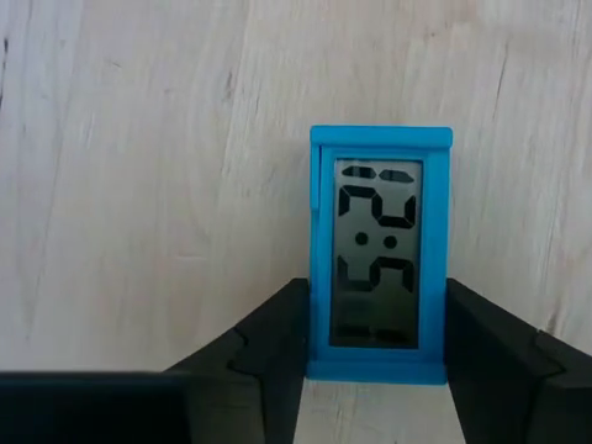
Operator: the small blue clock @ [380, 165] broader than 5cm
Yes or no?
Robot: no
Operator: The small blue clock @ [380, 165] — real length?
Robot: 6.1cm
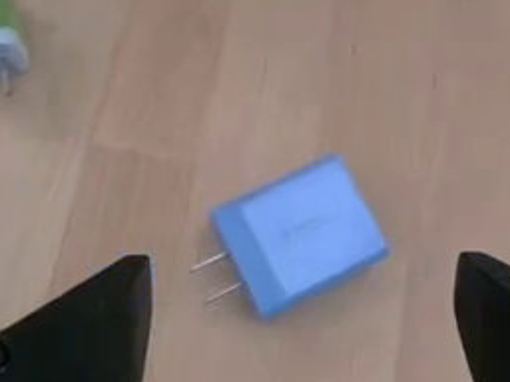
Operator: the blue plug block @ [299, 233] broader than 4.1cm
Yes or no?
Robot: yes
